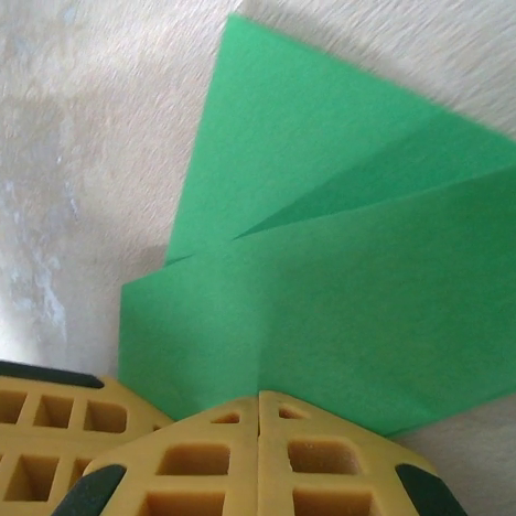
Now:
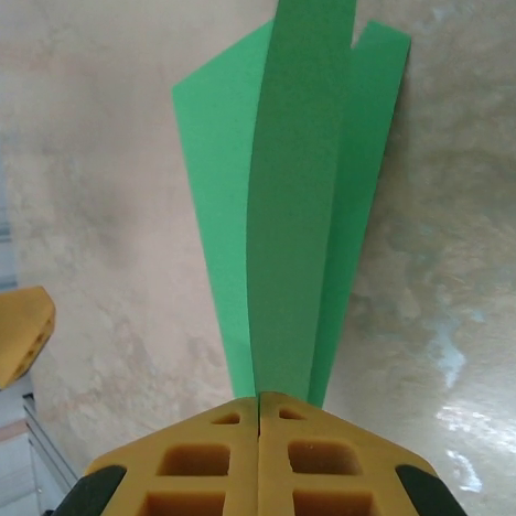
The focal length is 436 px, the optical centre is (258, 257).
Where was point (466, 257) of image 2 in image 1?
[35, 206]
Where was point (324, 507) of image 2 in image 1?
on the gripper
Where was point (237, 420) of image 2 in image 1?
on the gripper
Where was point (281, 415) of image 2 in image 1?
on the gripper
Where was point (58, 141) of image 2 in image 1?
out of view
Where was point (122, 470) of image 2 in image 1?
on the gripper
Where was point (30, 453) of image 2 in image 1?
out of view
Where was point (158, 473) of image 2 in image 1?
on the gripper
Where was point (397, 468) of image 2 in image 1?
on the gripper
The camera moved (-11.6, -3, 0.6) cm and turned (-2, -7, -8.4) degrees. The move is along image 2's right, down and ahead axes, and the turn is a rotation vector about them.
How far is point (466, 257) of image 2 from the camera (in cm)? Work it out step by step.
Same point in image 1: (35, 206)
Lens distortion: small
Corrected for the turn = (35, 206) rotated by (2, 7, 8.4) degrees = (108, 167)
Disparity in x = 108 - 466 = -358 px
Pixels from centre = 108 - 258 = -150 px
Depth = (focal length * move right - pixels from centre * move ahead) / disparity = (436 * (-11.6) - (-150) * 0.6) / (-358) = (-5057.6 - (-90)) / (-358) = -4967.6 / (-358) = 13.9 cm
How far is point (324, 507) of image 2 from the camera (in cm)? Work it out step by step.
Same point in image 1: it moves with the camera, so can't triangulate
Estimated depth: about 6.0 cm
